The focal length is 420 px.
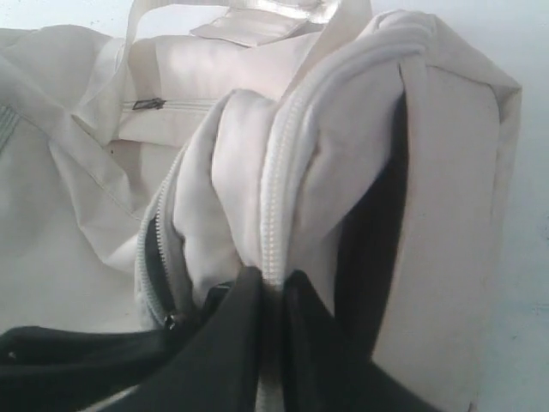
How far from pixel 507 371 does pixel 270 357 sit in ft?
0.754

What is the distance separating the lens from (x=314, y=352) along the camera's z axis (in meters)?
0.077

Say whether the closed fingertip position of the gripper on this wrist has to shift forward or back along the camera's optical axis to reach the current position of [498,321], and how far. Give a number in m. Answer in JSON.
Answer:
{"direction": "forward", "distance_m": 0.156}

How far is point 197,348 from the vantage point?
77 millimetres

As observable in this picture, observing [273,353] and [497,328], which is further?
[497,328]

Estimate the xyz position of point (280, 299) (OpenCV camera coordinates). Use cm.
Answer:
(0.2, 2.6, 10.0)

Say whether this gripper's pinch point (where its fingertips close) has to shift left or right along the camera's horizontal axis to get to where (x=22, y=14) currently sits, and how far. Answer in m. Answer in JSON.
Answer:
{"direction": "left", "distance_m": 0.333}

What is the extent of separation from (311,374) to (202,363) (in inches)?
0.73

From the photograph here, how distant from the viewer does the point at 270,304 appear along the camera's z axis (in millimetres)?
103

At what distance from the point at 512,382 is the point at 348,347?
0.245 metres

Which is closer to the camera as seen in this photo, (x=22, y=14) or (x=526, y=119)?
(x=526, y=119)

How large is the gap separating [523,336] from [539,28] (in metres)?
0.222

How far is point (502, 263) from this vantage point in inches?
11.22

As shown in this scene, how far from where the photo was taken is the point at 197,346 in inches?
3.05

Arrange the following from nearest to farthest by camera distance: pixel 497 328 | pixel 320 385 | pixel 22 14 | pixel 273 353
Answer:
pixel 320 385 < pixel 273 353 < pixel 497 328 < pixel 22 14

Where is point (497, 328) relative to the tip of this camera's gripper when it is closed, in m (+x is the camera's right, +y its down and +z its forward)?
(0.145, 0.058, 0.155)

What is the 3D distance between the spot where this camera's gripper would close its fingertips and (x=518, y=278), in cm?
22.8

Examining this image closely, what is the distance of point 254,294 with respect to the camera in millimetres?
98

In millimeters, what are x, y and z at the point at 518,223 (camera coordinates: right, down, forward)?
(165, 24, 288)

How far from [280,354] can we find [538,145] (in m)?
0.279

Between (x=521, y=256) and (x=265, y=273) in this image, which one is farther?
(x=521, y=256)

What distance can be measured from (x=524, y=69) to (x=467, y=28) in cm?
5.6

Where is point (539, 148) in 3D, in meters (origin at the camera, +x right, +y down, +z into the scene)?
(0.184, -0.028, 0.297)

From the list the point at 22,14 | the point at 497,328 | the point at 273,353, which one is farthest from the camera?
the point at 22,14

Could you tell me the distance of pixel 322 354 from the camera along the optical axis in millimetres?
76

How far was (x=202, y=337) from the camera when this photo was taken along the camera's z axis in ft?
0.265

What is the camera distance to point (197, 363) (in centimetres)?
7.2
